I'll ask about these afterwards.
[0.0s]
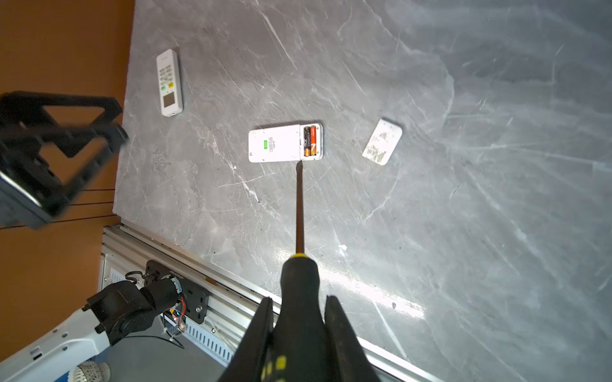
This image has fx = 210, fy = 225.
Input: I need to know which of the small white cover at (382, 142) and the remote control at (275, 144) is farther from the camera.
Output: remote control
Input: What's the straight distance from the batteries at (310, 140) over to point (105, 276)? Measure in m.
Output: 0.709
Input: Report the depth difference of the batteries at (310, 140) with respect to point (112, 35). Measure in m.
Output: -0.189
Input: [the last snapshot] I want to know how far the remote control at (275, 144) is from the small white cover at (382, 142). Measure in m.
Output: 0.174
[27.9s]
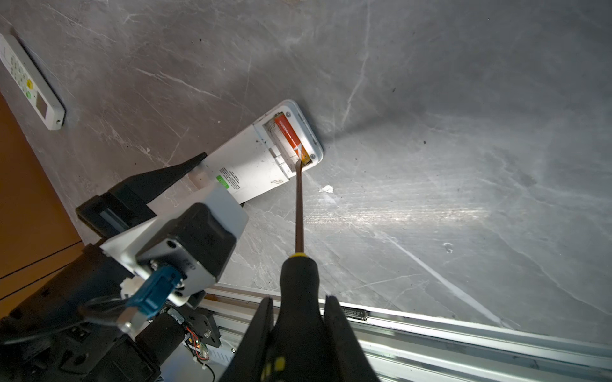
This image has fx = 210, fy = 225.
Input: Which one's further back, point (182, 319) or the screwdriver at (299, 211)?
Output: point (182, 319)
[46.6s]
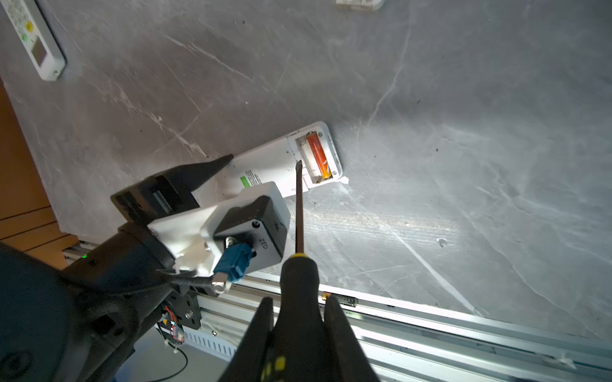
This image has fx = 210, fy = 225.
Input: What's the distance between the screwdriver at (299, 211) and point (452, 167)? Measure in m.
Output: 0.136
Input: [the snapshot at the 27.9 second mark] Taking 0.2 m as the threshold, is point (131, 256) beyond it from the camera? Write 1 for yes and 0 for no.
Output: 0
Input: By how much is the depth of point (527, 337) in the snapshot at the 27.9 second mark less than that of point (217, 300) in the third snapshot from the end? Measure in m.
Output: 0.288
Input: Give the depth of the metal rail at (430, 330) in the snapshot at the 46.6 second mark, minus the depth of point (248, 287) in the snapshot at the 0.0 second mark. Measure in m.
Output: -0.191
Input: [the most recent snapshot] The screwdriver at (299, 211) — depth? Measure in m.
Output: 0.137
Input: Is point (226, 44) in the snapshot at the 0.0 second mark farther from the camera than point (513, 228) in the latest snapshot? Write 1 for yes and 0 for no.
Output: 1
